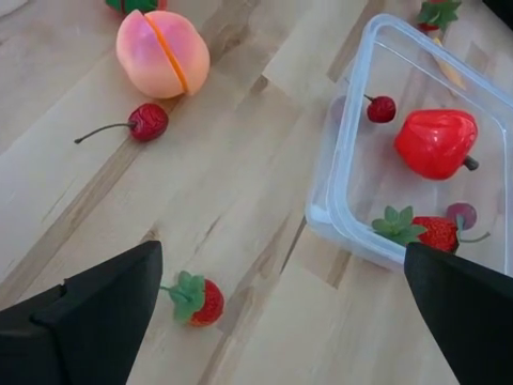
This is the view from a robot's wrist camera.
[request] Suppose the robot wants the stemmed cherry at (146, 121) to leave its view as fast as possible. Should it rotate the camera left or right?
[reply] Right
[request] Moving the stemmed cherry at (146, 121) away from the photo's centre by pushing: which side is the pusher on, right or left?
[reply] Right
